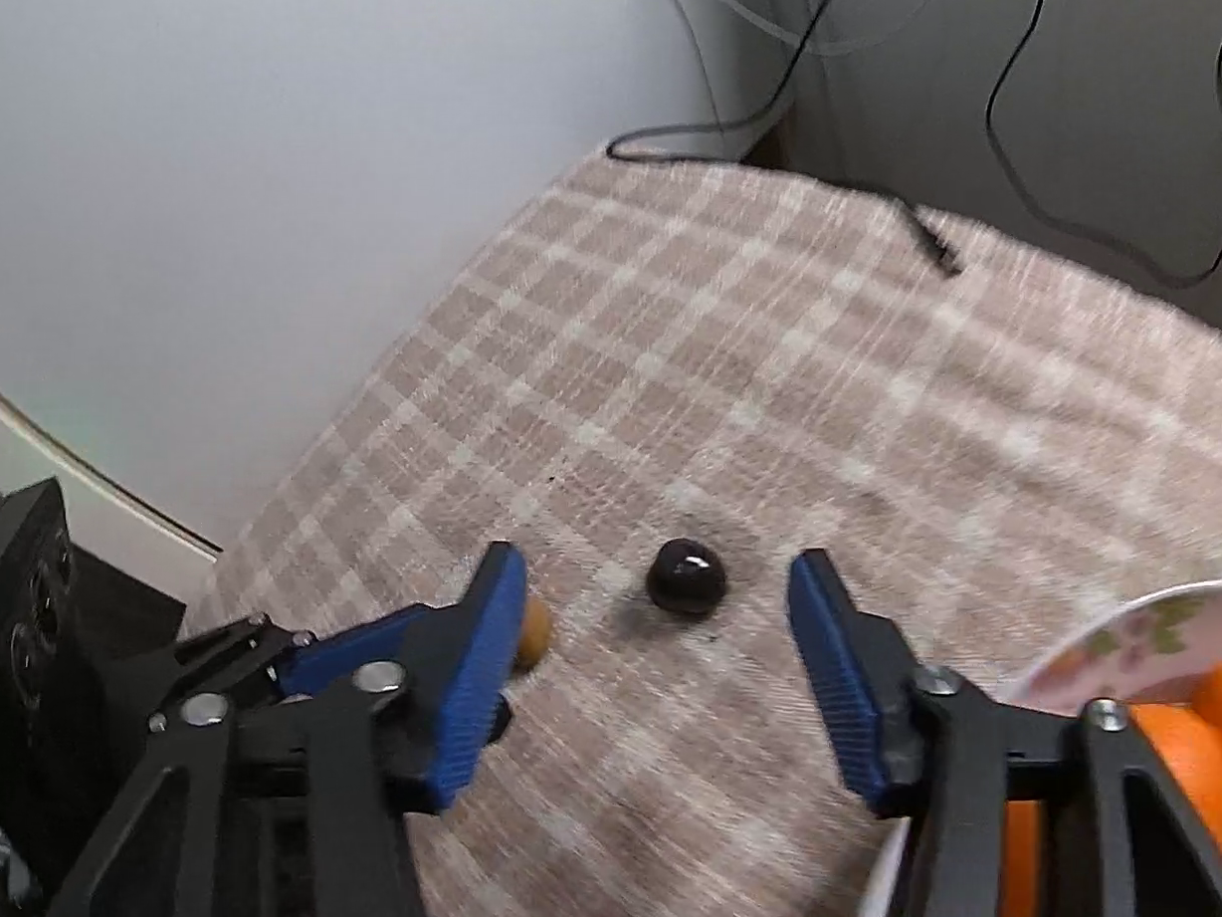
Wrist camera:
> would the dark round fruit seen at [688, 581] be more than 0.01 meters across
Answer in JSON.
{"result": true}
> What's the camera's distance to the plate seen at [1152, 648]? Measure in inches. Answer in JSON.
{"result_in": 4.5}
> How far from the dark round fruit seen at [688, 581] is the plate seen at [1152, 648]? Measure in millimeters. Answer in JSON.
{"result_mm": 143}
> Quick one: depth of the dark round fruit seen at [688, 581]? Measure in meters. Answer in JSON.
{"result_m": 0.186}
